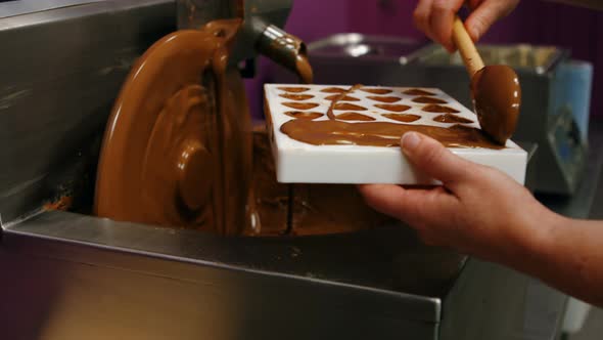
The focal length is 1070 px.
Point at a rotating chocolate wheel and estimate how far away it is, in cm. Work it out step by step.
Position in the image: (179, 137)
Edge pixels: (165, 225), (207, 25)
Apparent span = √((207 − 165)² + (225 − 25)²) = 204 px
Real span ≈ 19.3 cm
Depth = focal length × real span / apparent span = 1070 × 19.3 / 204 = 101.2 cm
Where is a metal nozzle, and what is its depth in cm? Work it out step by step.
Position in the image: (285, 50)
Edge pixels: (262, 32), (311, 73)
Apparent span = √((311 − 262)² + (73 − 32)²) = 64 px
Real span ≈ 6.8 cm
Depth = focal length × real span / apparent span = 1070 × 6.8 / 64 = 113.7 cm
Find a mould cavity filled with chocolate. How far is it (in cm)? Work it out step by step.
Position in the image: (304, 115)
Edge pixels: (285, 113), (323, 115)
Apparent span = √((323 − 285)² + (115 − 113)²) = 38 px
Real span ≈ 3.3 cm
Depth = focal length × real span / apparent span = 1070 × 3.3 / 38 = 92.9 cm
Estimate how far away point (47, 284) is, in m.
0.907
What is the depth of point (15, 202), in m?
0.911
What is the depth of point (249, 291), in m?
0.849
